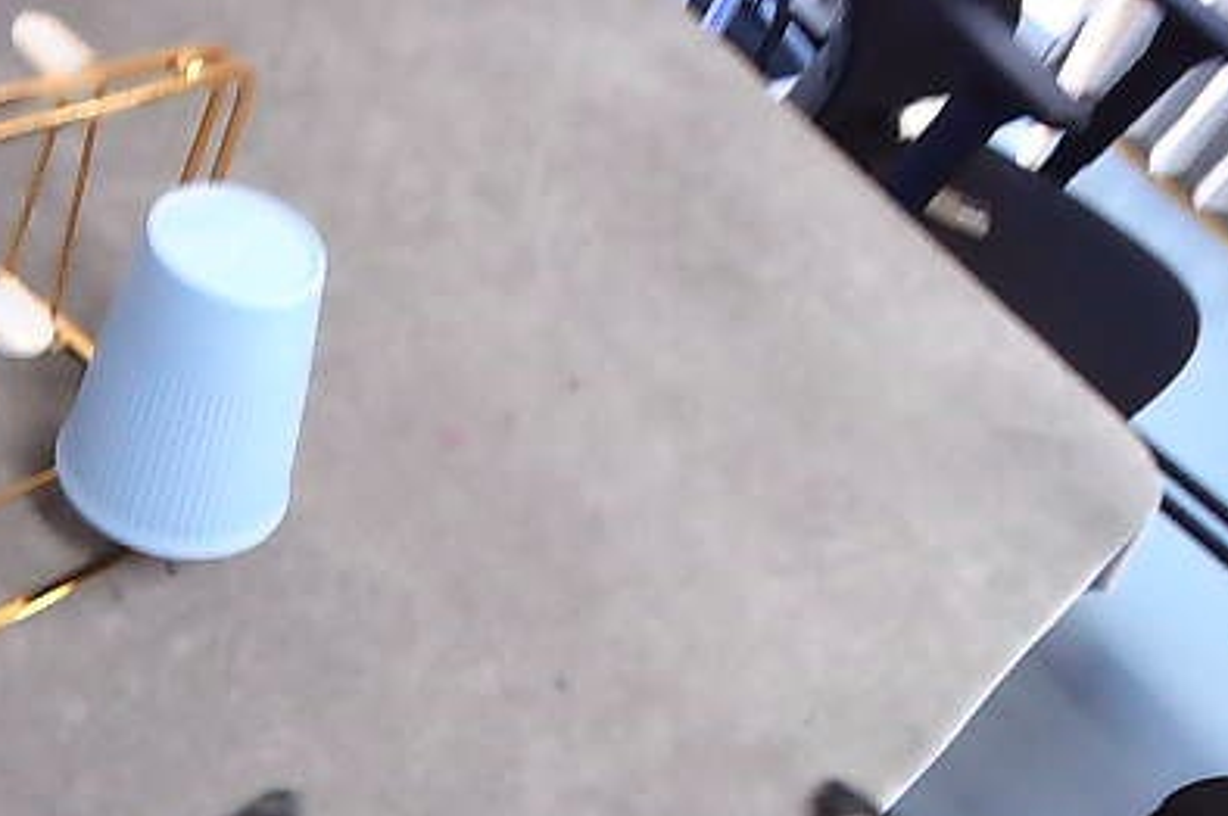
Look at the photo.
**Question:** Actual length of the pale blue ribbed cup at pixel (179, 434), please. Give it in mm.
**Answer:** That's around 134 mm.

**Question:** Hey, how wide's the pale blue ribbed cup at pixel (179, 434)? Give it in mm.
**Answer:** Roughly 71 mm.

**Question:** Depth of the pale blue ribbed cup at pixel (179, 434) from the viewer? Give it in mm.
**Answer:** That's 478 mm.

